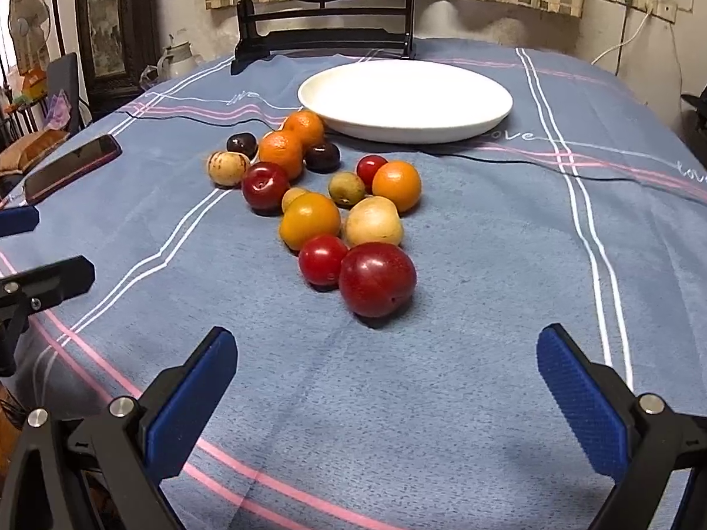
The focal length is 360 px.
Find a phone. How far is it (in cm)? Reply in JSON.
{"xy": [104, 148], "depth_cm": 37.2}
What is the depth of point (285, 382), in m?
0.160
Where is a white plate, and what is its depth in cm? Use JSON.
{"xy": [381, 100], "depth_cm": 44.3}
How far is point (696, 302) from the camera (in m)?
0.188
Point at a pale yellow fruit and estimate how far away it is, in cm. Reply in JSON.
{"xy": [371, 220], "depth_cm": 22.3}
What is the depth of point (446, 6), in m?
1.090
